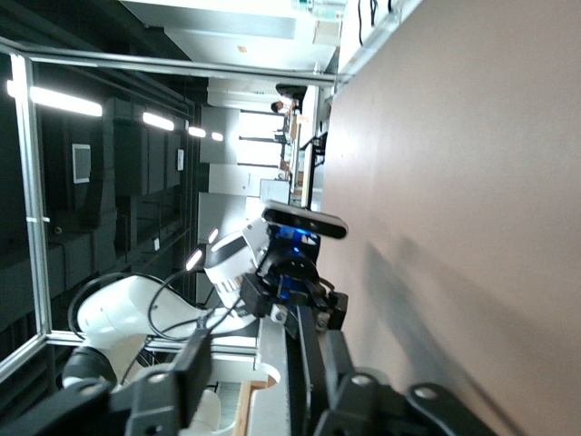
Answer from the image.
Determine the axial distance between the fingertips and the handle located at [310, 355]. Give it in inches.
Around 1.0 inches to go.

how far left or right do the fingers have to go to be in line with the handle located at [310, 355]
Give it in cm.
About 2.0 centimetres to the right.

